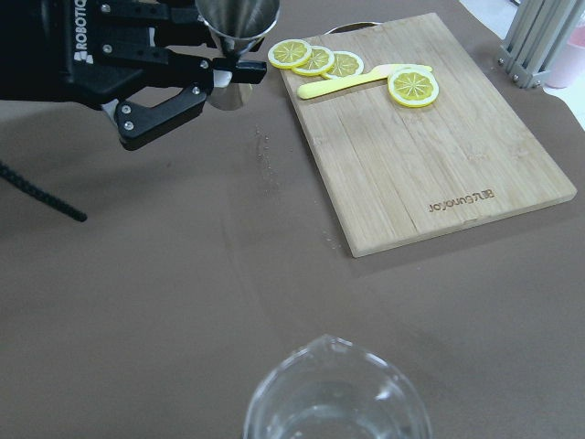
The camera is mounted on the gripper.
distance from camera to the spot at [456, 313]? About 37.8 cm
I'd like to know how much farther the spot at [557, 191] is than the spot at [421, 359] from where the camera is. About 6.9 cm
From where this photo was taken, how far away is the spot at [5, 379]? About 35.5 cm
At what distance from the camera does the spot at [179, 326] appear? About 37.7 cm
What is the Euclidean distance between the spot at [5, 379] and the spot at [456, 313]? About 39.3 cm
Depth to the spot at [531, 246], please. About 41.3 cm
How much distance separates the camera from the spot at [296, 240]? About 42.2 cm
